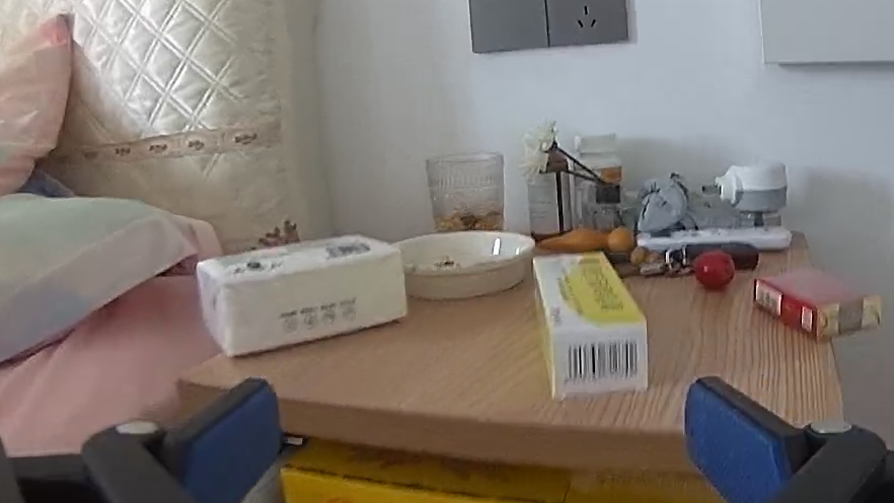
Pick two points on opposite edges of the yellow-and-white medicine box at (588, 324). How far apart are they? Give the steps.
Physical size ≈ 5.5 cm
Edges: (544, 329), (645, 318)
Size in the image = √((645 − 544)² + (329 − 318)²) = 102 px
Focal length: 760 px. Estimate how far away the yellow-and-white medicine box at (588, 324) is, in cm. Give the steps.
Distance from the camera = focal length × physical size ÷ size in the image = 760 × 5.5 ÷ 102 = 41.0 cm
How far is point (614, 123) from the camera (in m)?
0.818
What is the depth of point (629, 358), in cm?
39.9
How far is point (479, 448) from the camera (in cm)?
39.1
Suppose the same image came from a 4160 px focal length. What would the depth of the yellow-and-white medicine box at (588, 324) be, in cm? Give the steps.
Distance from the camera = focal length × physical size ÷ size in the image = 4160 × 5.5 ÷ 102 = 224.3 cm
